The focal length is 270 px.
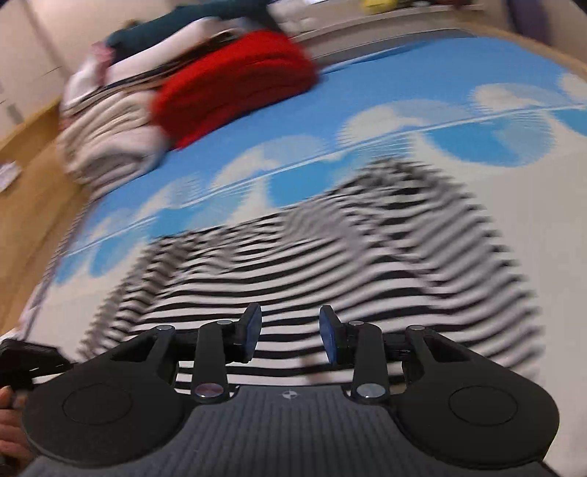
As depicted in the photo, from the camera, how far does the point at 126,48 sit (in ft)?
2.516

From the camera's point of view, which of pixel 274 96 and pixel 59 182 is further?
pixel 59 182

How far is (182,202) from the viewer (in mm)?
619

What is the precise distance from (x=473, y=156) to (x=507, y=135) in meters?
0.100

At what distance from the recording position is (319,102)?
67.7 cm

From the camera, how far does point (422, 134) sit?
411mm

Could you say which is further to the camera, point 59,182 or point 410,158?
point 59,182

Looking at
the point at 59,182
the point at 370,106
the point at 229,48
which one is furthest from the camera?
the point at 59,182

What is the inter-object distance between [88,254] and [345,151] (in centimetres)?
83.9

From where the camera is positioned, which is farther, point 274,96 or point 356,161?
point 274,96

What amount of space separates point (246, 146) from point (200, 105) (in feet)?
1.039

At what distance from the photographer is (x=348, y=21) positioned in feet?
3.061

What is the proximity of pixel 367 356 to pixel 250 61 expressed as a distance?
2.879 feet

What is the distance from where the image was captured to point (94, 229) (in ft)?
2.789

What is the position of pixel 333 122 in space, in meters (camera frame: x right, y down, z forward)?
(0.094, -0.283, 0.568)

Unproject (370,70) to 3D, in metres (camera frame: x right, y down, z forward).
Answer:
(0.251, -0.561, 0.713)

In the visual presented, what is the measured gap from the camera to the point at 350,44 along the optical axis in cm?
101.8

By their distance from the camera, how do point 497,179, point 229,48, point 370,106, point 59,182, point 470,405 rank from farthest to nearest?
1. point 59,182
2. point 229,48
3. point 370,106
4. point 497,179
5. point 470,405

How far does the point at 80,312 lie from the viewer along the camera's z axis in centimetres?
53.2

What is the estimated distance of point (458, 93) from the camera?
0.453 m

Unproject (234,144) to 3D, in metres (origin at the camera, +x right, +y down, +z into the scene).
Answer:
(-0.162, -0.293, 0.725)

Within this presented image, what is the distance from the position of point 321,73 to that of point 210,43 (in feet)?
1.390

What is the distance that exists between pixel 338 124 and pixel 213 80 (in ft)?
1.551
